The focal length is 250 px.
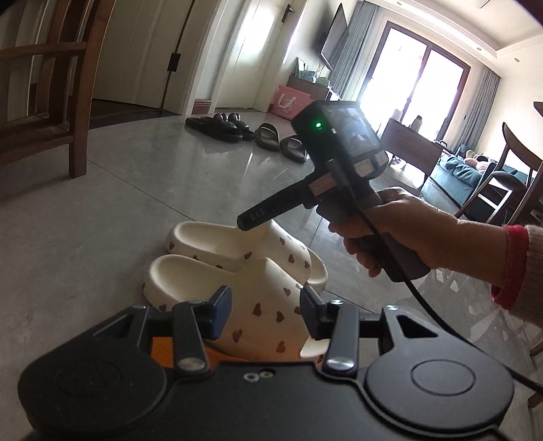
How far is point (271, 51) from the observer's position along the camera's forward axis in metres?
1.652

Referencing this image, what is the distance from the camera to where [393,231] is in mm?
194

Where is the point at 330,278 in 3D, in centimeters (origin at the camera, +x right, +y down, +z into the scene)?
(10.9, 8.2, 43.4)

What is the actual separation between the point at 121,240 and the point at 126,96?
109.5cm

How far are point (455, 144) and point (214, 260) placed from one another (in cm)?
461.1

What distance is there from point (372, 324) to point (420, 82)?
454.2cm

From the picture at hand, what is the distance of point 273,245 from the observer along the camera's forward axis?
13.33 inches

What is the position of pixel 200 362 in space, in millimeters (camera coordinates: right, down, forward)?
(-19, 35, 60)

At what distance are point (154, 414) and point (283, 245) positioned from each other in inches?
12.08

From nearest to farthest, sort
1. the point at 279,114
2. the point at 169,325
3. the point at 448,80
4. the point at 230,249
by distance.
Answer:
the point at 169,325 < the point at 230,249 < the point at 279,114 < the point at 448,80

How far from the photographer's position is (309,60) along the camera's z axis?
2.181m

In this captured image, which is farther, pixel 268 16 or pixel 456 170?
pixel 456 170

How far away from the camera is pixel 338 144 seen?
17.9cm

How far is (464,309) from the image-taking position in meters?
0.492

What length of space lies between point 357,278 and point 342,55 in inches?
153.01

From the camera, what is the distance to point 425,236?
181 millimetres

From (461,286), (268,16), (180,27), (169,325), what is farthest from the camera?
(268,16)

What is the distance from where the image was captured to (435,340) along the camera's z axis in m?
0.063

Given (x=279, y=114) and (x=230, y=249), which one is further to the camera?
(x=279, y=114)

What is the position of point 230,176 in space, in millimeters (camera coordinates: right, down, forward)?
(-102, -147, 651)

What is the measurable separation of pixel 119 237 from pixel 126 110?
0.904 m

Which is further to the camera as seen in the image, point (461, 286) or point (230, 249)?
point (461, 286)

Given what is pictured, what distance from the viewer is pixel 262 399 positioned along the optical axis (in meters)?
0.050
